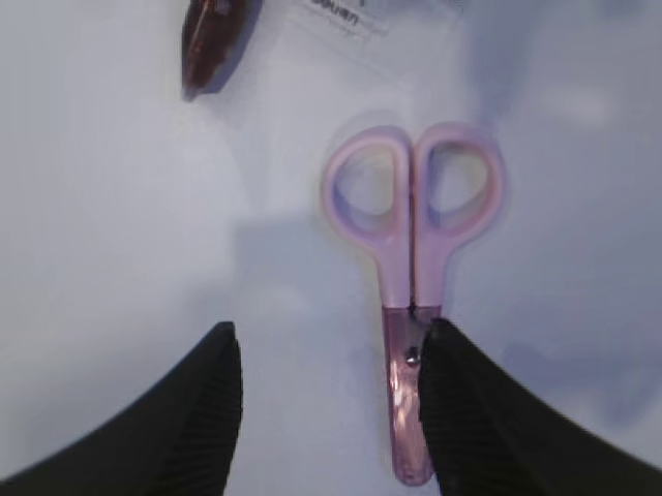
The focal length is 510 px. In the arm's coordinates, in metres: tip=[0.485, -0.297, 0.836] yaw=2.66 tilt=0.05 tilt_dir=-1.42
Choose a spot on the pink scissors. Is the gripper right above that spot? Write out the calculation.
Pink scissors: pixel (413, 207)
Where the gripper would land: (329, 258)
Error right in the picture ~ 0.025 m
Error up in the picture ~ 0.017 m
Picture right, in the arm's axes = (cos(yaw), sin(yaw)) = (cos(2.66), sin(2.66)) = (-0.886, 0.463)
Picture up, in the arm's axes = (-sin(yaw), cos(yaw)) = (-0.463, -0.886)
Move = error right * picture right + error up * picture up = 0.025 * (-0.886, 0.463) + 0.017 * (-0.463, -0.886) = (-0.030, -0.003) m
New position = tip + move = (0.485, -0.297) + (-0.030, -0.003) = (0.455, -0.300) m
Distance to move = sqrt((-0.030)**2 + (-0.003)**2) = 0.030 m
Lined up (within 0.02 m)? 0.030 >= 0.02, so no
